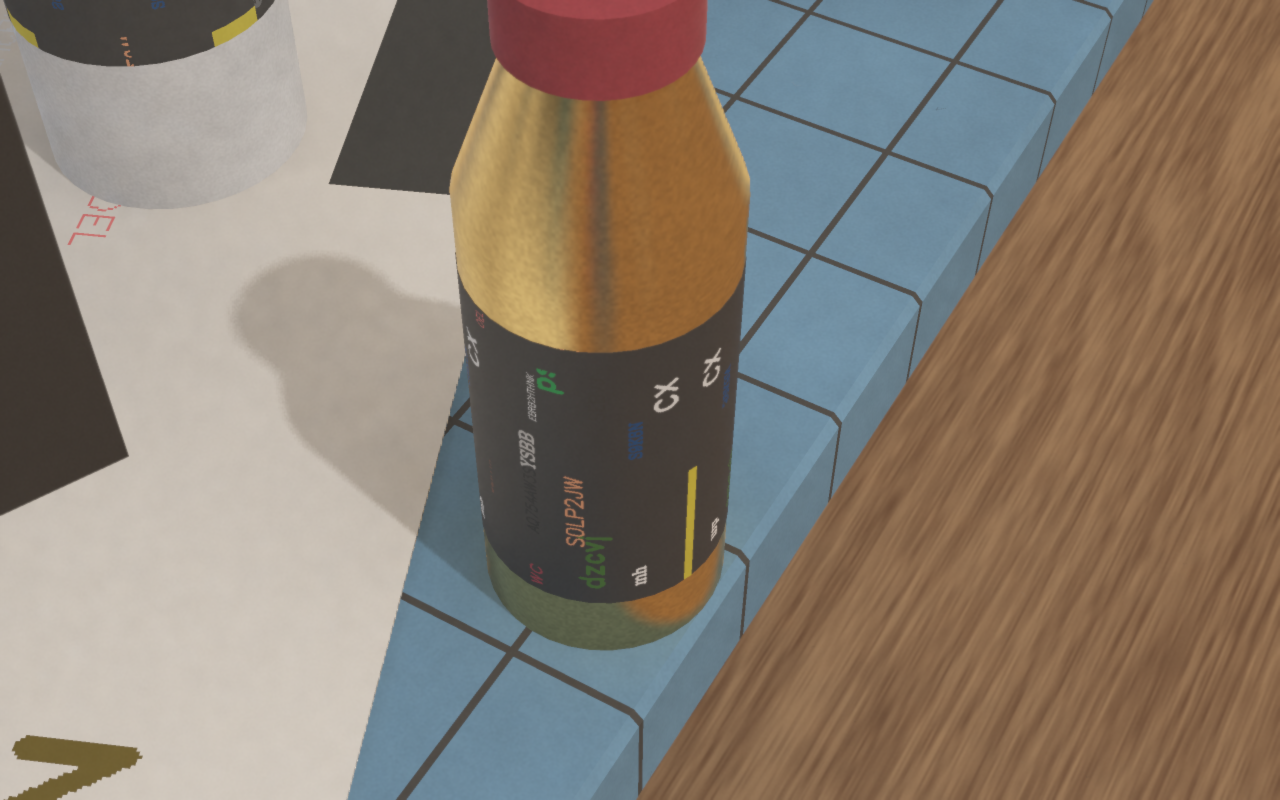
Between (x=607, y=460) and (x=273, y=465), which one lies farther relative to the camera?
(x=273, y=465)

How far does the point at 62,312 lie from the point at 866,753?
1.031 meters

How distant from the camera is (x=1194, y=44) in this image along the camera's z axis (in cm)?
166.8

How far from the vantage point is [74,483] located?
1.098ft

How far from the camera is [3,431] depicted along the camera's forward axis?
0.549 ft

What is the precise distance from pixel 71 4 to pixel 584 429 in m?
0.160

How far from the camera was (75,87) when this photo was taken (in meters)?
0.365

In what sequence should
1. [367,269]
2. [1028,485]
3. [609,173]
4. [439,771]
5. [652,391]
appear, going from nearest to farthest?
[609,173], [652,391], [439,771], [367,269], [1028,485]

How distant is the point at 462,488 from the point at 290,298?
0.216 feet

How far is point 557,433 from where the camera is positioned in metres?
0.267

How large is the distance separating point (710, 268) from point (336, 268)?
0.488ft

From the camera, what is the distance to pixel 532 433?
0.270 meters

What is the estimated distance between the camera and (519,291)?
0.247m

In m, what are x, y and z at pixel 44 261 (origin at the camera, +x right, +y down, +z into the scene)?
(-0.055, -0.013, 0.157)

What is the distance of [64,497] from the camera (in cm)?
33.2

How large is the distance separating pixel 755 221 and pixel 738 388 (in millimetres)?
52

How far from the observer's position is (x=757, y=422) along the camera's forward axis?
1.141 feet

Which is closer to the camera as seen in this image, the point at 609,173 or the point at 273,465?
the point at 609,173

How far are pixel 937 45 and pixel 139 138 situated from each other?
197mm

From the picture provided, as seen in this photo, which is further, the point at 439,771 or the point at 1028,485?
the point at 1028,485

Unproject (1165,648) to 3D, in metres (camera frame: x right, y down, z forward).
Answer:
(0.369, 0.175, 1.200)

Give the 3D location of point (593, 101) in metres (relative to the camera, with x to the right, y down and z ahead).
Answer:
(-0.006, -0.040, 0.229)

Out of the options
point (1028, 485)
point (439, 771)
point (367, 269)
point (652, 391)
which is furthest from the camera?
point (1028, 485)
